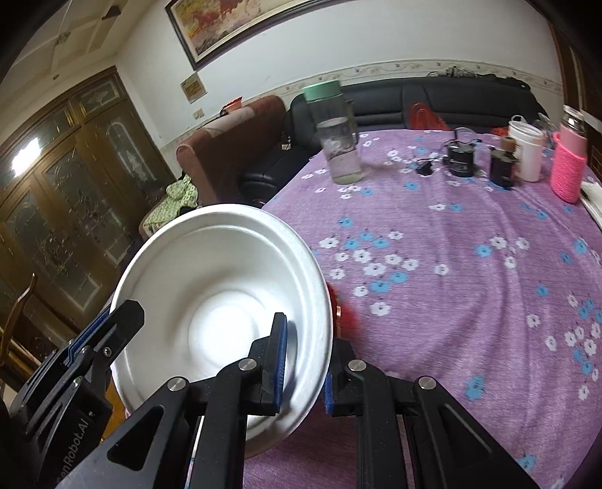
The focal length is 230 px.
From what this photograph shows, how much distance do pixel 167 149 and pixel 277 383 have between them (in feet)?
11.29

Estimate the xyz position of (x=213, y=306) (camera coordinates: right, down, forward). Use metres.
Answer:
(-0.057, 0.031, 0.147)

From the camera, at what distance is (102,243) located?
212.8 cm

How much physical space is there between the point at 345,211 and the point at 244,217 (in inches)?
10.96

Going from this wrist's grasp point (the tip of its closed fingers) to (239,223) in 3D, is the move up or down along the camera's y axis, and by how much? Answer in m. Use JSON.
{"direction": "up", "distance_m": 0.057}

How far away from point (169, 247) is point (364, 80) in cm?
175.7

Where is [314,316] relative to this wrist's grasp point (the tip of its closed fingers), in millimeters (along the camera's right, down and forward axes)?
(5, -15, -44)

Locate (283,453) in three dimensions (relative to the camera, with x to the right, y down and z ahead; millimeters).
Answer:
(-13, 173, 154)

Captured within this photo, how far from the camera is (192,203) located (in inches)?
64.35

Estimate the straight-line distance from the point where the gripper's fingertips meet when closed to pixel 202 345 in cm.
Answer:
6.9

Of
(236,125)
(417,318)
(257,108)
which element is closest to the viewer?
(417,318)

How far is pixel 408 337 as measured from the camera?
201mm

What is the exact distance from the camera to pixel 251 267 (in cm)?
13.9

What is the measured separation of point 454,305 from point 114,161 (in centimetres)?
337.4

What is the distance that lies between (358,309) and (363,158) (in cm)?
40.0

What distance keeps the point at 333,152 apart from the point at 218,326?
1.225 feet

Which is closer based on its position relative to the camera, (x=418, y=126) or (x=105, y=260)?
(x=418, y=126)

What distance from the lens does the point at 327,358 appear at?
0.261ft

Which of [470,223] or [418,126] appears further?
[418,126]

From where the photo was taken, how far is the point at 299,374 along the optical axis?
7.7cm

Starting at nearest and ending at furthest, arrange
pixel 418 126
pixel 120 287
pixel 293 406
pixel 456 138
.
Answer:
1. pixel 293 406
2. pixel 120 287
3. pixel 456 138
4. pixel 418 126

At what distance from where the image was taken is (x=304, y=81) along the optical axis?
1.40 metres

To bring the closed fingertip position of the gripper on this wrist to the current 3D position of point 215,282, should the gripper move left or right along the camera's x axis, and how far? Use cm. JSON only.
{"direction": "left", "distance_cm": 5.6}

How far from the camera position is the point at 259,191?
1353mm

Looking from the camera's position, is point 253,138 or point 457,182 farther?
point 253,138

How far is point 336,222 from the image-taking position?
359mm

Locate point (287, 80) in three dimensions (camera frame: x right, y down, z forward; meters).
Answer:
(-0.078, -1.440, 1.438)
